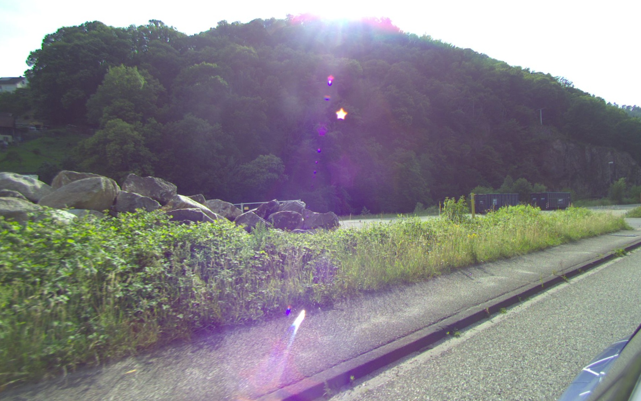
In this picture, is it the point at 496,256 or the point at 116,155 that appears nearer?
the point at 496,256

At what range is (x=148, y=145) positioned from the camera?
7005cm

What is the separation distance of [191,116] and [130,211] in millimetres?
68152

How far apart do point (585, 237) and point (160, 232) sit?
509 inches

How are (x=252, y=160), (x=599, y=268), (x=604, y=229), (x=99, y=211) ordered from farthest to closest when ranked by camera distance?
(x=252, y=160)
(x=604, y=229)
(x=599, y=268)
(x=99, y=211)

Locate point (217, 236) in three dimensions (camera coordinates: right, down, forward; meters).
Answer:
(-1.73, 0.57, 5.90)

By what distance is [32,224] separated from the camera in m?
4.55

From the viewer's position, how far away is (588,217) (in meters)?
13.9

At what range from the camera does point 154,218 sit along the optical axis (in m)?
6.08

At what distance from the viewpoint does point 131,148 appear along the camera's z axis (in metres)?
57.9

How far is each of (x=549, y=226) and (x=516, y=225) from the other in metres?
2.02

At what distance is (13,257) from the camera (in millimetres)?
3597

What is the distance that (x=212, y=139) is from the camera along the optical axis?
229ft

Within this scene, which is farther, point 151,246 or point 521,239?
point 521,239

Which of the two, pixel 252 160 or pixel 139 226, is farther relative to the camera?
pixel 252 160

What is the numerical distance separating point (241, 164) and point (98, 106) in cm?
3159

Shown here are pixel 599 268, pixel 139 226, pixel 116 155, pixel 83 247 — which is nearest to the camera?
pixel 83 247

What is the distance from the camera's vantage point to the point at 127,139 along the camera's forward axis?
5977 centimetres

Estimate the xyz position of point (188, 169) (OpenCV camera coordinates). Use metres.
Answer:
(-25.57, -5.71, 68.02)

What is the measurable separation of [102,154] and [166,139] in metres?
11.6

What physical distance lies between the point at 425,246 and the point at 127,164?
66480 mm

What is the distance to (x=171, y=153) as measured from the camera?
7000 centimetres

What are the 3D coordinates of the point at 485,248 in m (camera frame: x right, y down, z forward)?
(3.69, 1.03, 8.15)
